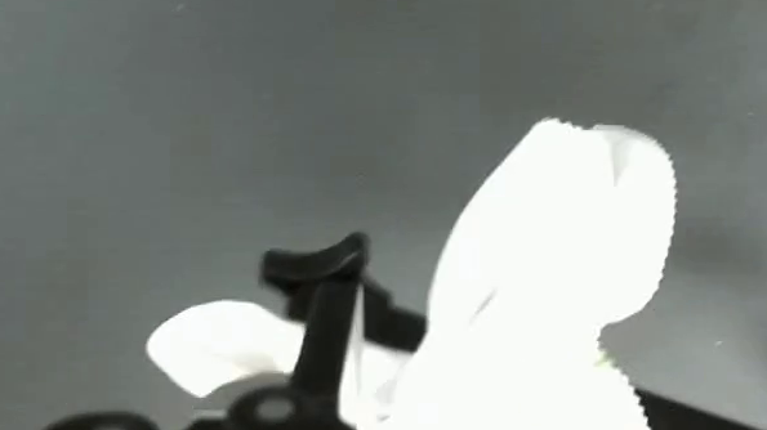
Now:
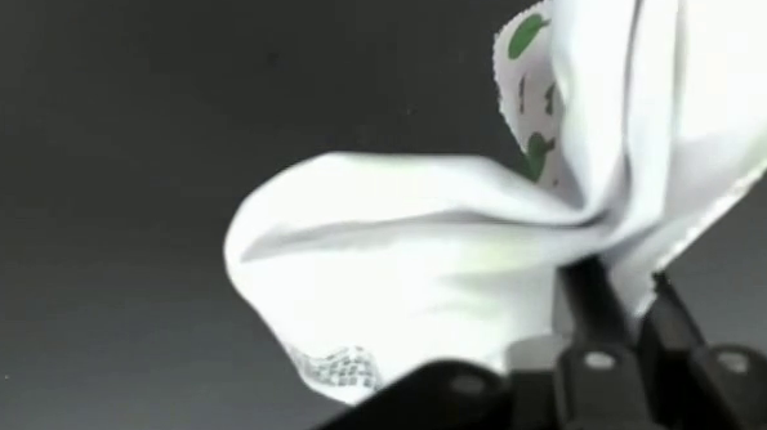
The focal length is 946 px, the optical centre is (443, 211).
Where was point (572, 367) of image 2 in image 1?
on the gripper
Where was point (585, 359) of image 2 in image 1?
on the gripper
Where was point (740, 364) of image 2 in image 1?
on the gripper
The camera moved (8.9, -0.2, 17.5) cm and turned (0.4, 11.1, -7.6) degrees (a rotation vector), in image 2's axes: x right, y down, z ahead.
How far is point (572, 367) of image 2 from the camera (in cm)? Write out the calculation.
In image 1: it moves with the camera, so can't triangulate
Depth by eye ≈ 12.7 cm
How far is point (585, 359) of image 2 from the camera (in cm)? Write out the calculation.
In image 1: it moves with the camera, so can't triangulate
Depth by eye ≈ 12.8 cm
